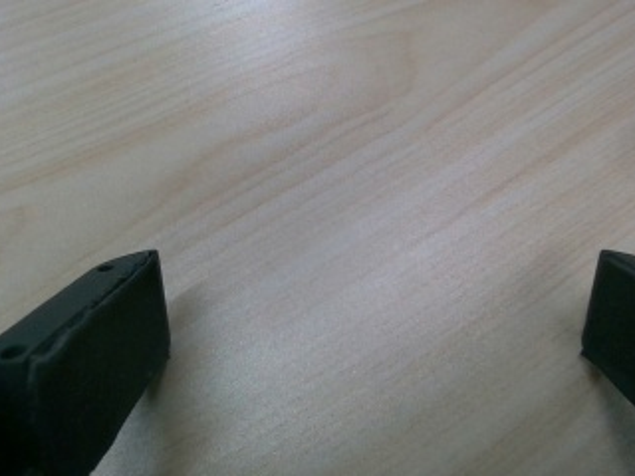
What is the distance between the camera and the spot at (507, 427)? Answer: 8.9 cm
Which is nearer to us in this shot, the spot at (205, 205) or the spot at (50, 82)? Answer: The spot at (205, 205)
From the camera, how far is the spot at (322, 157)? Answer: 12.1 cm
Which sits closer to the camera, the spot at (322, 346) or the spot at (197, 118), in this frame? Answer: The spot at (322, 346)
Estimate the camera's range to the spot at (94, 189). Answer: 11.9 cm
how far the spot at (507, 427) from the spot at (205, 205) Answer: 8.9 cm
